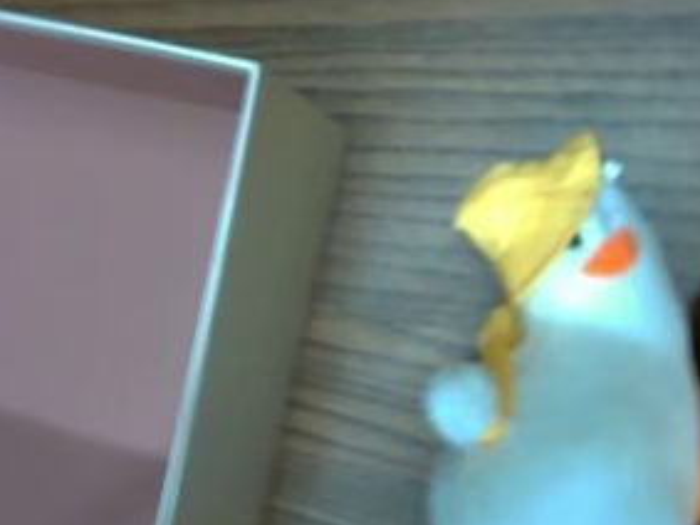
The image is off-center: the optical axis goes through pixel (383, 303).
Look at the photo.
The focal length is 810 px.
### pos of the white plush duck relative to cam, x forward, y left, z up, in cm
(20.4, -4.7, -3.0)

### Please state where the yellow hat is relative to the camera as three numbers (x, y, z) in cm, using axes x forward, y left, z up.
(22.1, -3.9, 2.6)

